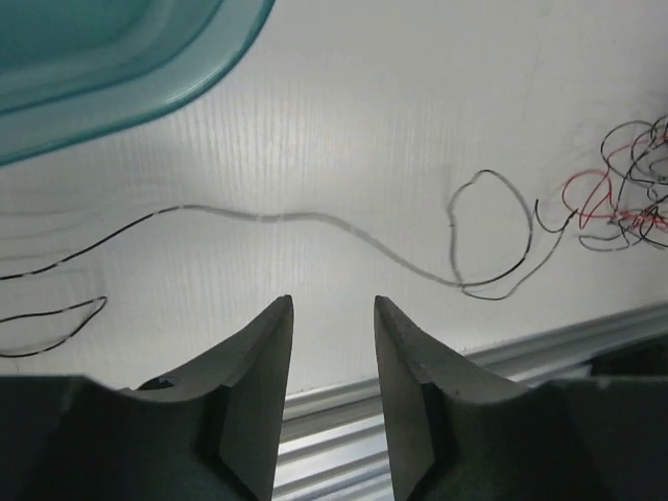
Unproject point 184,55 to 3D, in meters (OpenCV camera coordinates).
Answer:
(-0.065, -0.094, 0.191)

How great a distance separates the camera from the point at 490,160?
0.311 metres

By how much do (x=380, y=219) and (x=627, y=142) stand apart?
0.865ft

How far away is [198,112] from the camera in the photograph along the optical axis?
227mm

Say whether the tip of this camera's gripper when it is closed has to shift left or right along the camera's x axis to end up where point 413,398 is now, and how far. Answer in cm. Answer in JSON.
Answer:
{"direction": "right", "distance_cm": 1.8}

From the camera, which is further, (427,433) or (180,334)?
(180,334)

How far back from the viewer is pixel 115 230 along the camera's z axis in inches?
8.96

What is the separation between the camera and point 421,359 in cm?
8.7

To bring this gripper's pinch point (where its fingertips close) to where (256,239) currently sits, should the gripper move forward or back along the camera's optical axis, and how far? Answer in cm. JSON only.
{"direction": "forward", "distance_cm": 10.9}

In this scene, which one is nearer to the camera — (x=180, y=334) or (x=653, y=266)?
(x=180, y=334)

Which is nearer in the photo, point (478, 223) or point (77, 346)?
point (77, 346)

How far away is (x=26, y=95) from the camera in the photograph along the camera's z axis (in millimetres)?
195

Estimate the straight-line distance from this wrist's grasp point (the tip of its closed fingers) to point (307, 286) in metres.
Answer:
0.133

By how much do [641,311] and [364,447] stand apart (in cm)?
36.4

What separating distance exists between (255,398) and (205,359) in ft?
0.047

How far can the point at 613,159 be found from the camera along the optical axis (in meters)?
0.363

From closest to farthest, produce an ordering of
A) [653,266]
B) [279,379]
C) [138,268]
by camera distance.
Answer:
1. [279,379]
2. [138,268]
3. [653,266]

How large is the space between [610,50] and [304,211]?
0.295m

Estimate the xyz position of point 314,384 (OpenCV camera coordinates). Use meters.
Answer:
(-0.007, 0.095, 0.309)

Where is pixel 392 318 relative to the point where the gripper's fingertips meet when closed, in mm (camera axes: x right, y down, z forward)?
(21, 0, -31)

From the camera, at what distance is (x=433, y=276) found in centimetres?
32.1

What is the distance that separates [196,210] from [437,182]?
6.68 inches

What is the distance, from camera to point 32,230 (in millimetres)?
213

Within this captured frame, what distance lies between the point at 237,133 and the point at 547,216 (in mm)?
271

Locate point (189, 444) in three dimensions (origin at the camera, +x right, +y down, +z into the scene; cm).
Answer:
(-1.7, 2.4, 5.3)

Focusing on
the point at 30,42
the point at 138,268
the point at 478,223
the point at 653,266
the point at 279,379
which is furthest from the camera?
the point at 653,266

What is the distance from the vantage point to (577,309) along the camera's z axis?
407mm
